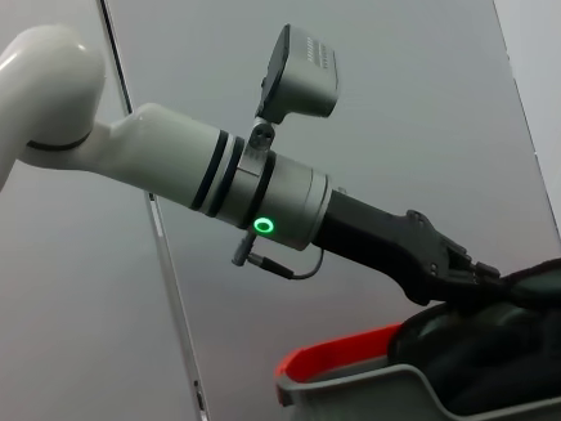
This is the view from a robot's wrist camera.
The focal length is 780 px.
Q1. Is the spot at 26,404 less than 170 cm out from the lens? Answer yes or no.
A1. Yes.

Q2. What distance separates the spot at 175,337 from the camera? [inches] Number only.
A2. 28.9

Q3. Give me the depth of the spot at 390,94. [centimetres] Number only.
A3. 79.9

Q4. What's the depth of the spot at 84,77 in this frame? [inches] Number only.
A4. 18.4

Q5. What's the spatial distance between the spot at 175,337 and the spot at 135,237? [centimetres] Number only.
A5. 10.1

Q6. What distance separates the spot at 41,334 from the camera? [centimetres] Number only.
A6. 72.0

